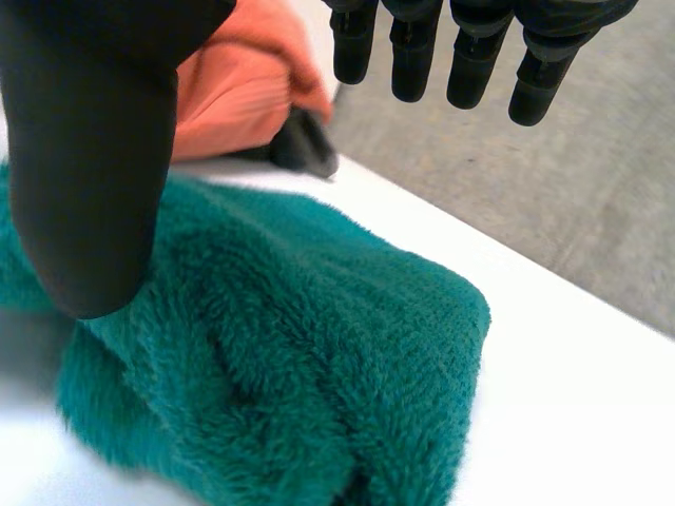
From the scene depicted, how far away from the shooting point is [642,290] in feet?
1.855

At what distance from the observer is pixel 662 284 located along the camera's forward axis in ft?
1.807
